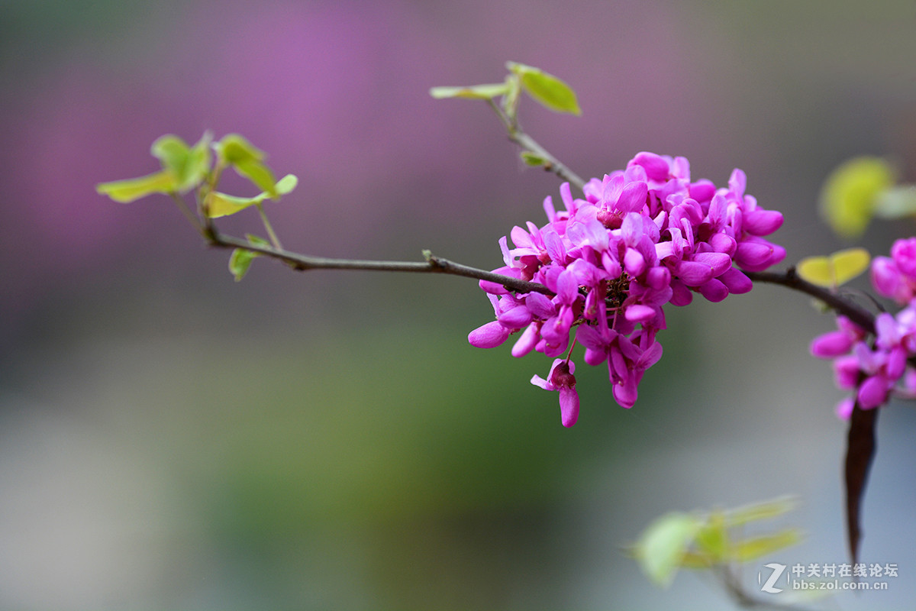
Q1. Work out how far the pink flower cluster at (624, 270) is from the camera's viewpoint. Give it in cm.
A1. 22.5

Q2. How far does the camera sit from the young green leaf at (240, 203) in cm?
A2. 24.2

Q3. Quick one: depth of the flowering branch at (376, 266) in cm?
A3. 21.2

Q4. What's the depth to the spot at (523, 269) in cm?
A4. 23.5

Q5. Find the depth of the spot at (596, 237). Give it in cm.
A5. 22.0

